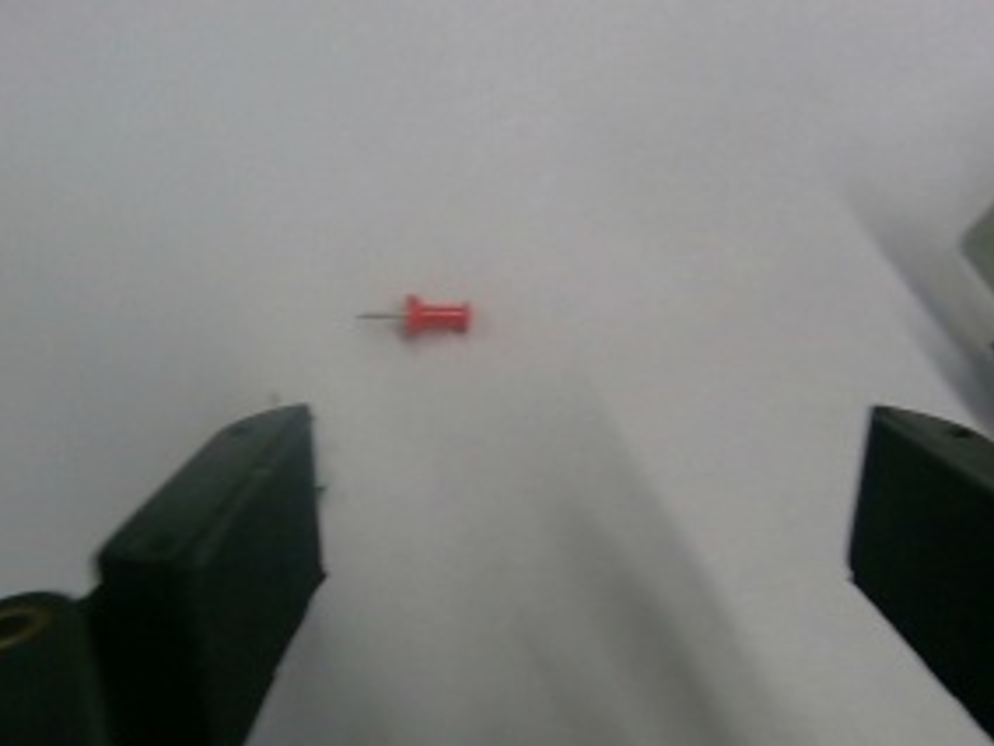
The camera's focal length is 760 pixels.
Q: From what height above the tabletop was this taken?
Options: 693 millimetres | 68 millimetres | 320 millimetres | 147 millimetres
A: 147 millimetres
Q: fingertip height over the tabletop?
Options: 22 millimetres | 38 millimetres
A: 38 millimetres
